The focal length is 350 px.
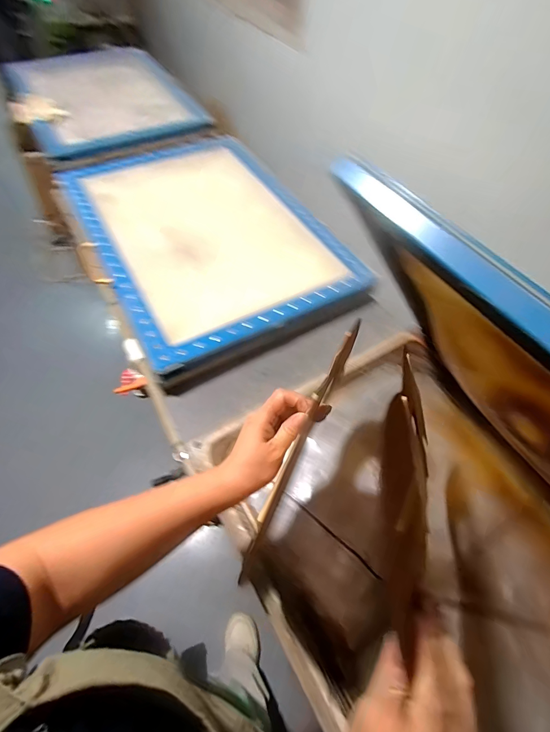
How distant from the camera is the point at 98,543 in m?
0.331

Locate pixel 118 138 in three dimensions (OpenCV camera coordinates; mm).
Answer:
(-471, -684, 1047)

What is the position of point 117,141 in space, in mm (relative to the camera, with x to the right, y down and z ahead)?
(-475, -674, 1047)

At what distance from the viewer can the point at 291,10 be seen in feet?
3.440

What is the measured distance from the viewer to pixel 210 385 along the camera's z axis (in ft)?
2.228

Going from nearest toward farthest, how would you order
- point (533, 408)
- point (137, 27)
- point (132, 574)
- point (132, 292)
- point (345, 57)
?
point (533, 408) < point (132, 574) < point (132, 292) < point (345, 57) < point (137, 27)

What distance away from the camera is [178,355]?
630 millimetres

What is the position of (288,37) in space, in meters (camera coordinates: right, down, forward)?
(0.041, -1.031, 1.090)

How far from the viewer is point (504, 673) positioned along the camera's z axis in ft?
1.476

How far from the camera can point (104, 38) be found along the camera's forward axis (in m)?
1.723

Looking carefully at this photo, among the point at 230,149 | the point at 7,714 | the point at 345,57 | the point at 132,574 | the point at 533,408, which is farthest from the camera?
the point at 345,57

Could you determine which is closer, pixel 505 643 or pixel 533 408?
pixel 533 408

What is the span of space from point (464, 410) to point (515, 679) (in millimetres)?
374

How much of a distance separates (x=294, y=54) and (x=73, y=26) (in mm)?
1281

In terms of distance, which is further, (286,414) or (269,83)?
(269,83)

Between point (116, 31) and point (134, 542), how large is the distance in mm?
2393

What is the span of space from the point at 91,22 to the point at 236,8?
945mm

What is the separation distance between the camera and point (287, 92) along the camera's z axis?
1181mm

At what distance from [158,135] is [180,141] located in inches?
2.80

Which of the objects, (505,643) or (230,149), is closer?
(505,643)

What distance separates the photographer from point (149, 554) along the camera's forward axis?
0.353 m

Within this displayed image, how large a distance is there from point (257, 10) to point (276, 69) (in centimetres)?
21.1

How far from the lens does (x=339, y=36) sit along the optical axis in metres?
1.111
